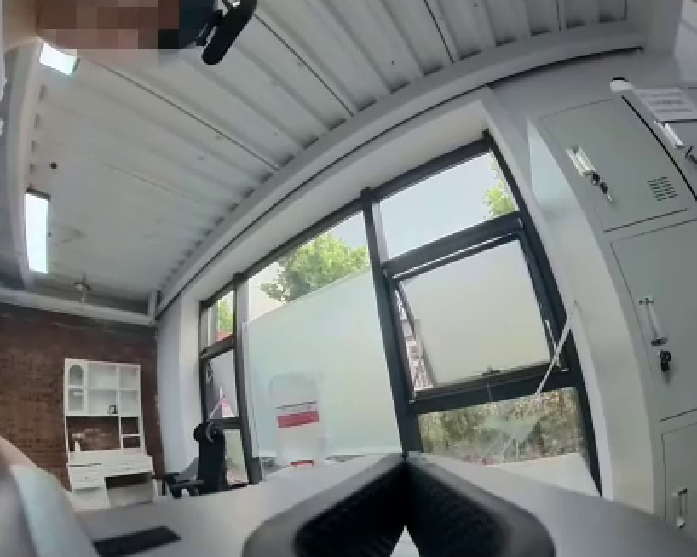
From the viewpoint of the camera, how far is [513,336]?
121.2 centimetres

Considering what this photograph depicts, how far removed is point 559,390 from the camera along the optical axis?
2.986 feet

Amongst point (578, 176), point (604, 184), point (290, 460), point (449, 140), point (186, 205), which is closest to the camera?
point (604, 184)

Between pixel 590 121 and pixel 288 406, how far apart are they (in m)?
1.565

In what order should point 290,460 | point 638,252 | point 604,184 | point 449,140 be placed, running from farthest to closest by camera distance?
point 449,140
point 290,460
point 604,184
point 638,252

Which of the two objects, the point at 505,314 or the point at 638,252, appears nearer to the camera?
the point at 638,252

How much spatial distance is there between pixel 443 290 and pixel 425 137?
0.997 m

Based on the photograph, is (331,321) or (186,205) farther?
(186,205)

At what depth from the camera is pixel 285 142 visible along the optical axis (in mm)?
1917

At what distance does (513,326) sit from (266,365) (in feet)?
6.761

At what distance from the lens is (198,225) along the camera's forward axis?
102.28 inches

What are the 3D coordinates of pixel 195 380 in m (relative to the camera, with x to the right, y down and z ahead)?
(-1.952, 1.171, 2.930)

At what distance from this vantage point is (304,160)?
193.4cm

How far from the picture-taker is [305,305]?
7.093 ft

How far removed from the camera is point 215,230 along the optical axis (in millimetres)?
2630

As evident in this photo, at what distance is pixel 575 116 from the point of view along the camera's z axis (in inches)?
20.95

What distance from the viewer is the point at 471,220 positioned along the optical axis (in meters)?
1.486

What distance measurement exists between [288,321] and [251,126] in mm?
1518

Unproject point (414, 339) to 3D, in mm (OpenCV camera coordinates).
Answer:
(415, 383, 1559)

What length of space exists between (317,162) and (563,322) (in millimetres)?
1828

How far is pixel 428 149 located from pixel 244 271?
7.210 feet

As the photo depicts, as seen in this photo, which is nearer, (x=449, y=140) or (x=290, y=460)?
(x=290, y=460)

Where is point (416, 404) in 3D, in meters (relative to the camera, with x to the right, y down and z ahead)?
(0.356, 0.683, 1.255)
